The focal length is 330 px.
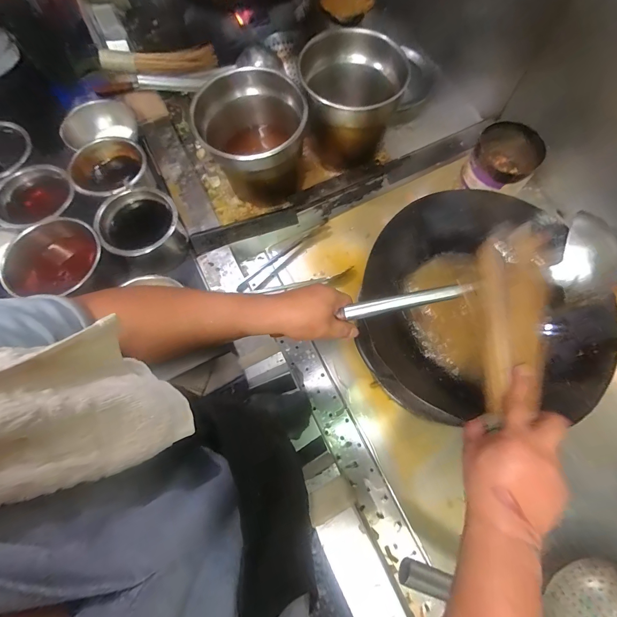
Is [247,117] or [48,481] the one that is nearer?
[48,481]

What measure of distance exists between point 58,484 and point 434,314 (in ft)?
1.938

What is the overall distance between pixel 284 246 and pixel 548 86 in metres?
0.732

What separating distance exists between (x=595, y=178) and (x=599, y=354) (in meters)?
0.436

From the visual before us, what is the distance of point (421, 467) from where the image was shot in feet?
2.196

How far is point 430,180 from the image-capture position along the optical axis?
0.856 m

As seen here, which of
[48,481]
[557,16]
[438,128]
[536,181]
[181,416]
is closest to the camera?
[48,481]

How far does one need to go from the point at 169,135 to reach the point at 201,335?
0.776m

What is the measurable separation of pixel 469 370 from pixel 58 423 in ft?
1.970

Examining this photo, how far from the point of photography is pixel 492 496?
1.023 ft

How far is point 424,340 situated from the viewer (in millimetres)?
623

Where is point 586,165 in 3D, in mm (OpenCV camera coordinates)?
(648, -332, 710)

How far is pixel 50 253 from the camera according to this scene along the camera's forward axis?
728 mm

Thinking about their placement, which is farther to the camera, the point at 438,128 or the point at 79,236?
the point at 438,128

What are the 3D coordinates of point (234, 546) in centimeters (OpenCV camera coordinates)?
(-5.1, 16.9, 24.5)

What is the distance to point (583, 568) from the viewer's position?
53.1cm

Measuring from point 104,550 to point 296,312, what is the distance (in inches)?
10.66

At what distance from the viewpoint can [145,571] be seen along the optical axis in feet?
0.613

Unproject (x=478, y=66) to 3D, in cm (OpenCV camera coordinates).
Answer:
(44.8, -63.6, 81.3)

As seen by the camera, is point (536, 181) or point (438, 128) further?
point (438, 128)

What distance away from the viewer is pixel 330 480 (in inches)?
24.20

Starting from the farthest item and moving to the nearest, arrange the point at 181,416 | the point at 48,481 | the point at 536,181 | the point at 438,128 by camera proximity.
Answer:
the point at 438,128 > the point at 536,181 > the point at 181,416 > the point at 48,481

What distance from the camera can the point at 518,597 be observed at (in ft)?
0.862
